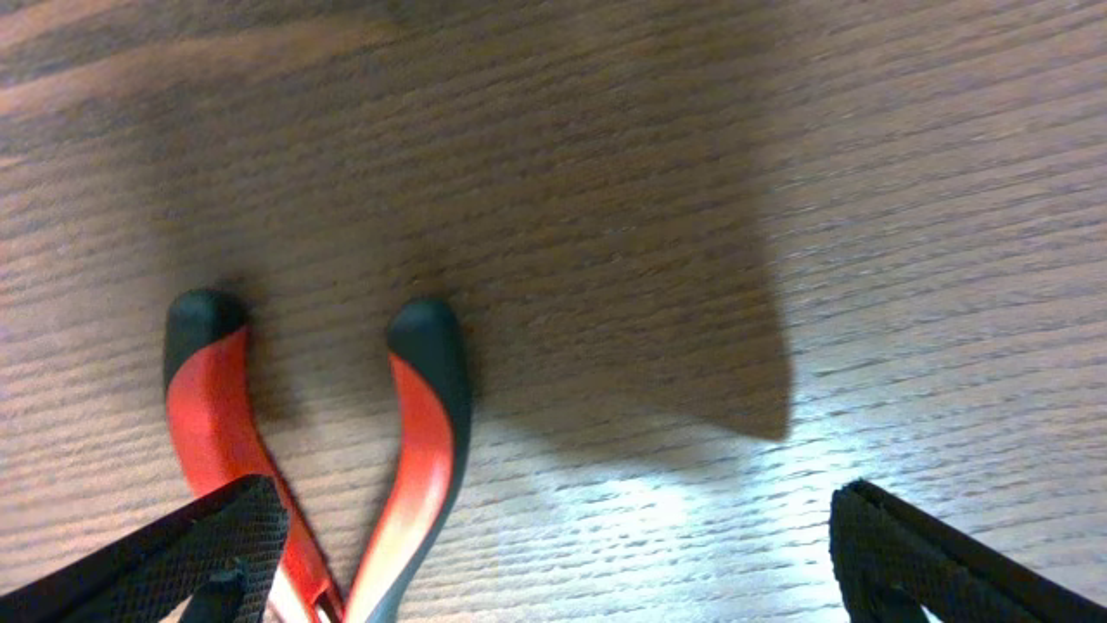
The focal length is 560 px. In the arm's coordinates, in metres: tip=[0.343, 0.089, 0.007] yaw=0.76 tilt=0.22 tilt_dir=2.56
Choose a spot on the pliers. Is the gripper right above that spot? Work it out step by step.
Pliers: pixel (217, 440)
Going straight down, the gripper lands at: (558, 457)
Gap right in the picture ≈ -0.065 m
Gap up in the picture ≈ 0.006 m
Picture right, in the arm's axes = (cos(yaw), sin(yaw)) = (cos(0.76), sin(0.76)) = (0.725, 0.689)
Picture up, in the arm's axes = (-sin(yaw), cos(yaw)) = (-0.689, 0.725)
Move = gap right × picture right + gap up × picture up = -0.065 × (0.725, 0.689) + 0.006 × (-0.689, 0.725) = (-0.051, -0.040) m
New position = tip + move = (0.343, 0.089) + (-0.051, -0.040) = (0.292, 0.049) m
Length of the move = √((-0.051)² + (-0.040)²) = 0.065 m
Lined up (within 0.02 m)? 0.065 ≥ 0.02, so no
